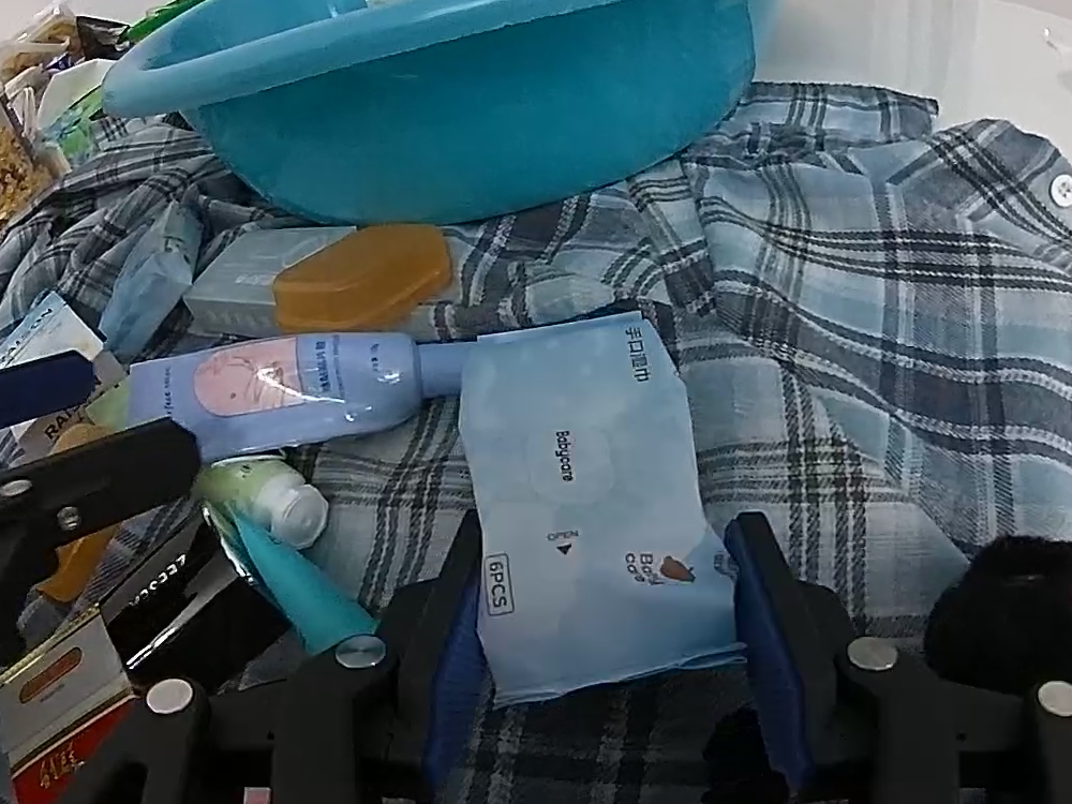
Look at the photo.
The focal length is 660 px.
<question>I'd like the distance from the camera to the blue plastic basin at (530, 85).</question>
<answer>That's 181 millimeters.</answer>
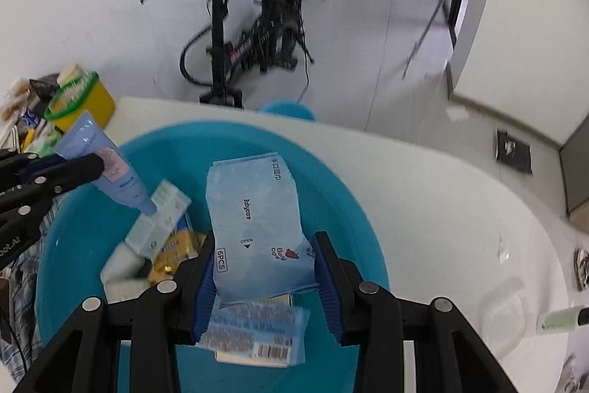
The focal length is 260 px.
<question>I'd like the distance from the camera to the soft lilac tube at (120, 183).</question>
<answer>That's 175 millimeters.</answer>
